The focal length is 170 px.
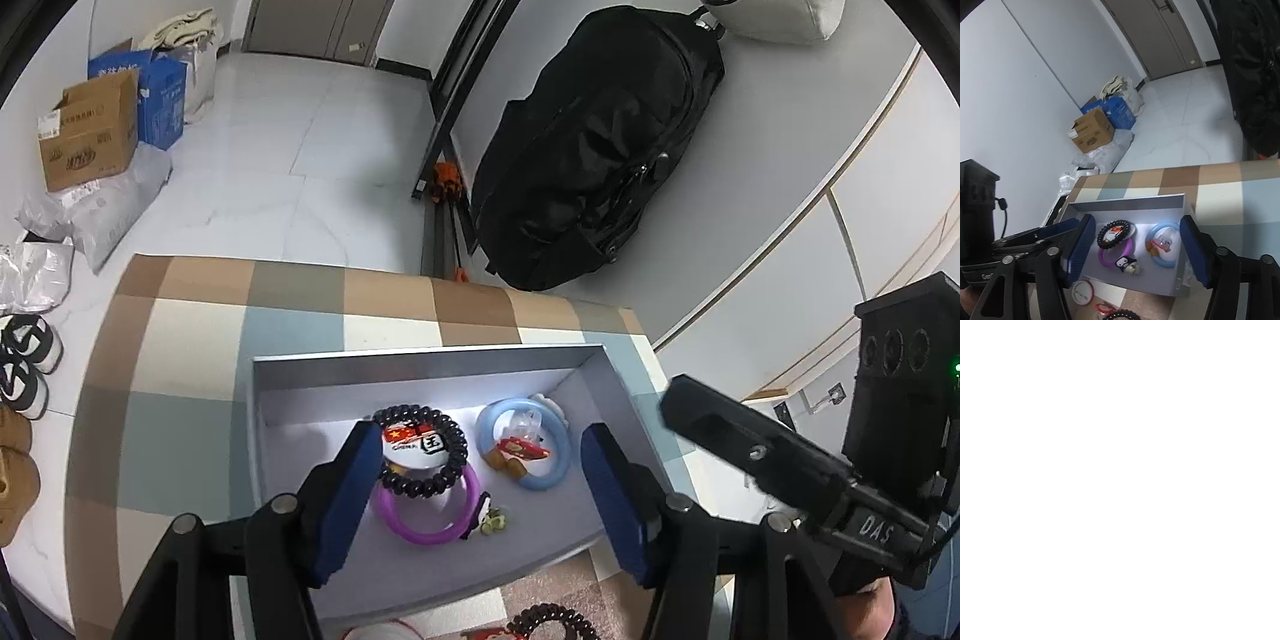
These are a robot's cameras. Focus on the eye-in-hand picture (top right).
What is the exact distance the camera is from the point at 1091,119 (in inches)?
42.50

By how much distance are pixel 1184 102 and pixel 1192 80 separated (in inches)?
23.32

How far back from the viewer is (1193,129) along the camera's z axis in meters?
1.009

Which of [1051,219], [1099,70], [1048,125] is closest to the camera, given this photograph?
[1051,219]

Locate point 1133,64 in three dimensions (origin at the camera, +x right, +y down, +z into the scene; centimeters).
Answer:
(16.2, -142.8, 218.9)

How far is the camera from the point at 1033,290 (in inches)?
8.65

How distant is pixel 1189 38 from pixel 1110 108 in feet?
5.175

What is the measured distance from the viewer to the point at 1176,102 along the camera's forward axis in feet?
4.614

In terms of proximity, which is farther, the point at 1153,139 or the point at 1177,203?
the point at 1153,139

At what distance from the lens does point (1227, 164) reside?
0.210 meters

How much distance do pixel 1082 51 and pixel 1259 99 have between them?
5.507 feet

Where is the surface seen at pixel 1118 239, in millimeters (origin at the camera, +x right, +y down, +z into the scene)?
(-3, 101, 194)

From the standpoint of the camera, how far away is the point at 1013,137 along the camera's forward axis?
35.68 inches

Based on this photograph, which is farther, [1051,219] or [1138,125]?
[1138,125]

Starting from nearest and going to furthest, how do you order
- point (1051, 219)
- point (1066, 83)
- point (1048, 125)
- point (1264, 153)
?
point (1264, 153)
point (1051, 219)
point (1048, 125)
point (1066, 83)

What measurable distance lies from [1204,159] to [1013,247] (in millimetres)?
865

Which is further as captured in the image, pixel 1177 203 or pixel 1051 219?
pixel 1051 219

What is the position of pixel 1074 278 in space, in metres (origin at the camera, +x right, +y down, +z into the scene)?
(-0.024, 0.055, 0.063)

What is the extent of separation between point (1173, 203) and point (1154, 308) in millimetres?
126

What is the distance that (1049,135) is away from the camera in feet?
3.674

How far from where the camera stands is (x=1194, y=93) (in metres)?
1.367

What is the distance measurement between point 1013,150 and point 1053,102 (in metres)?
0.484

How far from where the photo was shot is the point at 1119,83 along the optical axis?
52.00 inches
